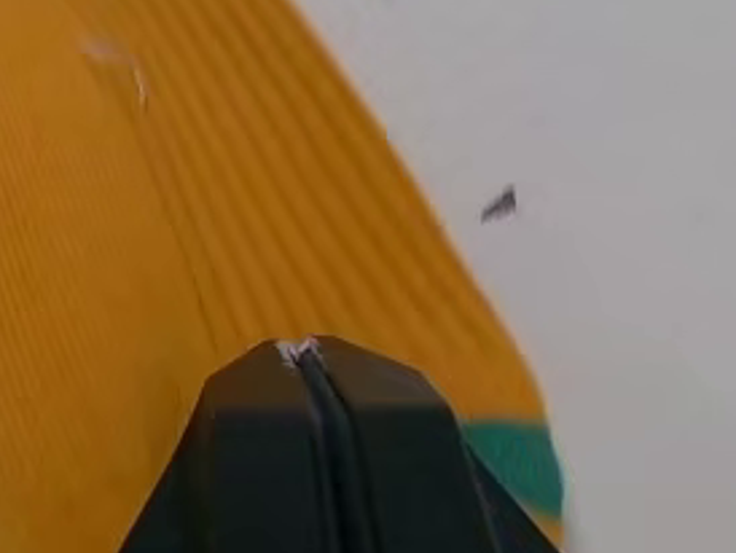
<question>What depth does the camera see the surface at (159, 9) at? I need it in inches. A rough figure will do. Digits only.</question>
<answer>6</answer>
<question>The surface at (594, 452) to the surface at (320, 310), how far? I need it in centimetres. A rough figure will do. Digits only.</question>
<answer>3</answer>
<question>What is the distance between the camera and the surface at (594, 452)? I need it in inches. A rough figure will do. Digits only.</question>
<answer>5</answer>
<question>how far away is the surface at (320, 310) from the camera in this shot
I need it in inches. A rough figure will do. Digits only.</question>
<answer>5</answer>
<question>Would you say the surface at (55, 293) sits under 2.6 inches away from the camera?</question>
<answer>no</answer>
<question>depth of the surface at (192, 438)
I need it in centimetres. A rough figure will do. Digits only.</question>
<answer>8</answer>
